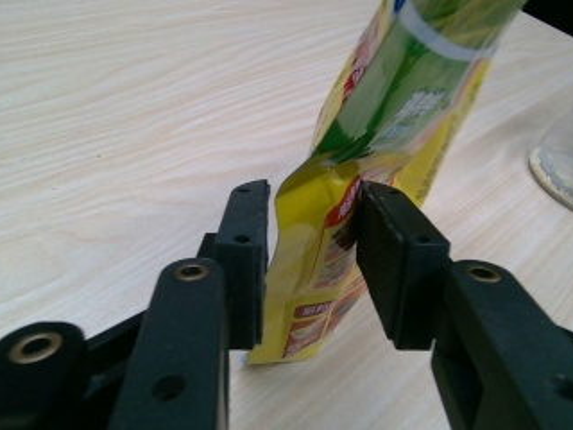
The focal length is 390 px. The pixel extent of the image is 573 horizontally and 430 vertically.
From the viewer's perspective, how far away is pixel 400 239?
0.081 meters

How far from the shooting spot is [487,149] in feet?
0.954

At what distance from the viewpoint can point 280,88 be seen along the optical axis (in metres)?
0.288

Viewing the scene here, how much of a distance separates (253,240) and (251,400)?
9.2cm

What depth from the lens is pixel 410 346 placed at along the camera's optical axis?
8.6cm

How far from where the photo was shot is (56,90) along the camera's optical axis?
0.782 ft

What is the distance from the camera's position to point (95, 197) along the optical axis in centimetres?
19.3

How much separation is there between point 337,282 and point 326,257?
15mm

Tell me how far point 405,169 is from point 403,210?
3.3cm

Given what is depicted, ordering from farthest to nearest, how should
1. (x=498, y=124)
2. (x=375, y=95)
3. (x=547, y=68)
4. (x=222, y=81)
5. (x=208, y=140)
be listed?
(x=547, y=68) > (x=498, y=124) > (x=222, y=81) > (x=208, y=140) > (x=375, y=95)

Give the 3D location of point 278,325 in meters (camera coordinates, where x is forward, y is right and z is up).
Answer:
(0.126, -0.003, -0.036)

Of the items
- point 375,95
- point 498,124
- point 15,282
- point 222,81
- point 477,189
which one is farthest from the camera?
point 498,124

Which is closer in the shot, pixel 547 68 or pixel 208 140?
pixel 208 140

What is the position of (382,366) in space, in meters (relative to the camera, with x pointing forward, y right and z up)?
(0.164, 0.041, -0.064)

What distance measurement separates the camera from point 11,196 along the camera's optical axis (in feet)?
0.601

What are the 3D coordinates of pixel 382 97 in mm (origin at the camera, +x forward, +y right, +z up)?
(86, 21, 26)

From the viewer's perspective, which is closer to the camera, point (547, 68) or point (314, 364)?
point (314, 364)

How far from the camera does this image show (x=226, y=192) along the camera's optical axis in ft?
0.694

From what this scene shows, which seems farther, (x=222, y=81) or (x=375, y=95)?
(x=222, y=81)

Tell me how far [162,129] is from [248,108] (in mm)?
62

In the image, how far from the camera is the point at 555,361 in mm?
54

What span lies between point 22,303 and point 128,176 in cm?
7.9

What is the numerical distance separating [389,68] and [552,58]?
488mm
